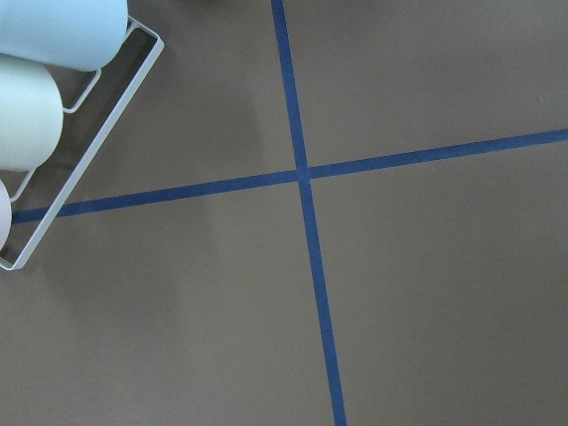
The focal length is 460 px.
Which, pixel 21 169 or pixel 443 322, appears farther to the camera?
pixel 443 322

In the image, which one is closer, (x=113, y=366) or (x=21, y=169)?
(x=21, y=169)

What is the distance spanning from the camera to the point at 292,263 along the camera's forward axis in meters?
0.392

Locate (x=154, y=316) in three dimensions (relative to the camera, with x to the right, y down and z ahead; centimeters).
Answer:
(-11.0, 8.8, 39.4)

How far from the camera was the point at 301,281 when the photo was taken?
1.285ft

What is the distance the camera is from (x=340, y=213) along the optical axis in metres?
0.393

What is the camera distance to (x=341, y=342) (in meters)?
0.389

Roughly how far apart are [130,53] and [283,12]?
0.135m

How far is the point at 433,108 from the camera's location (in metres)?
0.394

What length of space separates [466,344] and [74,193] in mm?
357

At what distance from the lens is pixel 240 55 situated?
39.9cm

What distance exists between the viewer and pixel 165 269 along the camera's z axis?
39.5 cm

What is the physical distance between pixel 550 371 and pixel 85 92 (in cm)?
46.1

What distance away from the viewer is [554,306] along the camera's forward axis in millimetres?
386

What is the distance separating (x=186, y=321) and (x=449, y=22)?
1.116 ft

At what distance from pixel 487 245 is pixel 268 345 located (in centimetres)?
20.5

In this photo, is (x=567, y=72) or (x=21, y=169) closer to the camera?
(x=21, y=169)

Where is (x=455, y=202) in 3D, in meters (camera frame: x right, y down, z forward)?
(0.146, -0.009, 0.391)

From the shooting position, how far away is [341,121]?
15.57 inches

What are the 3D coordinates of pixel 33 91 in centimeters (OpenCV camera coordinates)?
(-15.5, -7.5, 29.2)

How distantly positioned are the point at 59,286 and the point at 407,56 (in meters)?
0.356
